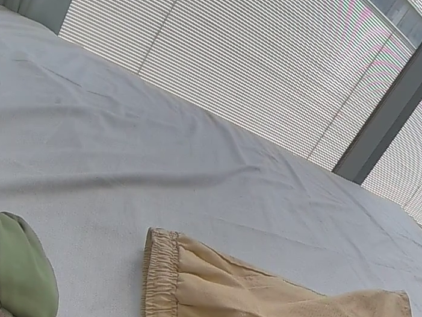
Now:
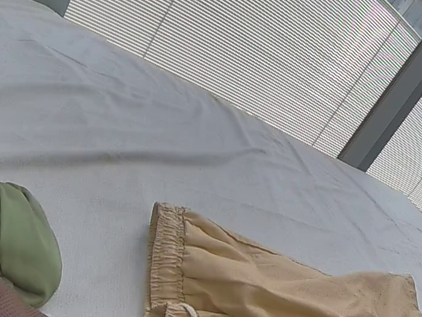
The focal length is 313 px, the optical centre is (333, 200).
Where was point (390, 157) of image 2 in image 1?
[387, 166]
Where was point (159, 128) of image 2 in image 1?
[153, 149]
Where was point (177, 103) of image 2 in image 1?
[172, 122]
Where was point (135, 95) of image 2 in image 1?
[129, 115]
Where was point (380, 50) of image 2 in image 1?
[375, 60]
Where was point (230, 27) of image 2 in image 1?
[224, 43]
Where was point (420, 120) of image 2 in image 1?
[414, 132]
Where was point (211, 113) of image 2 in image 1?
[205, 131]
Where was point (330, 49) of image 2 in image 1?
[323, 63]
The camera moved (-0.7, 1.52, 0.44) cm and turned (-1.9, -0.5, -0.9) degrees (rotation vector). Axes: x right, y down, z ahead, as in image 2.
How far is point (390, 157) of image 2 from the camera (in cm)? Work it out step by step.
Match in image 1: (387, 166)
Lens distortion: small
With the camera's turn undone = (387, 166) rotated by (1.9, 0.5, 0.9) degrees = (391, 156)
Parallax in x = 391 - 390 = 1 px, too small to triangulate
Depth ~ 162.0 cm
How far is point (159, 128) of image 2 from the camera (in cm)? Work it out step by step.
Match in image 1: (153, 149)
Lens distortion: too large to triangulate
Depth ~ 52.4 cm
